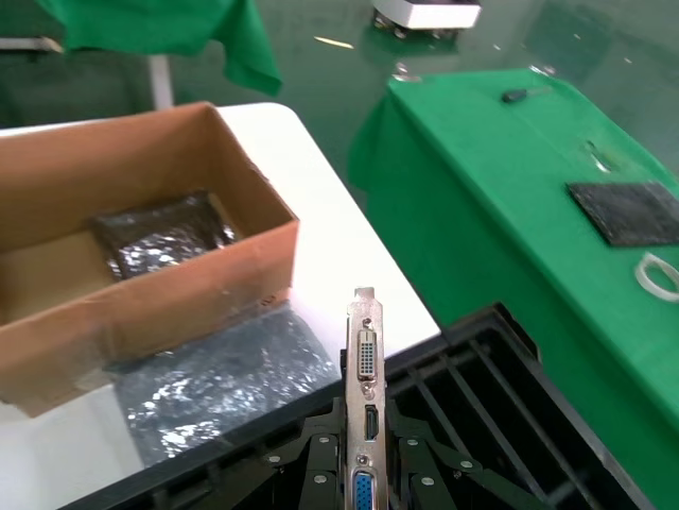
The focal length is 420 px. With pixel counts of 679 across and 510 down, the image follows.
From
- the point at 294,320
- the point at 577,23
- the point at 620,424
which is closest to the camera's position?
the point at 294,320

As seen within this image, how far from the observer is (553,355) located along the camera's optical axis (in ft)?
2.523

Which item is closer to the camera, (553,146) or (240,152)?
(240,152)

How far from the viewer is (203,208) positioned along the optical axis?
0.623 meters

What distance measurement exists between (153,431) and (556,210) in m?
0.811

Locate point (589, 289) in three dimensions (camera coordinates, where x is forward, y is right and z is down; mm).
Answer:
(727, 436, 56)

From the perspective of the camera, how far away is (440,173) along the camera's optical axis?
0.927 meters

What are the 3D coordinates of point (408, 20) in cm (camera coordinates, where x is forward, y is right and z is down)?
(267.0, 43.5, -153.2)

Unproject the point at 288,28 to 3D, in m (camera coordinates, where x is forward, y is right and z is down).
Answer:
(2.713, -0.353, -1.506)

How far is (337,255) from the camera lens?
64.1 cm

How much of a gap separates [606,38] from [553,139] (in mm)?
3892

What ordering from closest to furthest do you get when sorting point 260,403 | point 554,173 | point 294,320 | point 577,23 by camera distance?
point 260,403, point 294,320, point 554,173, point 577,23

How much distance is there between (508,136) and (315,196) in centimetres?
55.3

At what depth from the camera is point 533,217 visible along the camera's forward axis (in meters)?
0.818

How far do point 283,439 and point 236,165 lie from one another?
13.39 inches

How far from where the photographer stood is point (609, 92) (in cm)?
310.6

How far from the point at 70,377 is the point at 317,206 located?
1.380ft

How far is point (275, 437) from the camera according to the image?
33.1cm

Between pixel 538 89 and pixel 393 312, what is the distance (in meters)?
0.934

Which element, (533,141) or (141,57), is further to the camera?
(141,57)

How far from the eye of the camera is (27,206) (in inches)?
20.03

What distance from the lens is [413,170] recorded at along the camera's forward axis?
1.012 m

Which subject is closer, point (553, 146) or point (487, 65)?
point (553, 146)
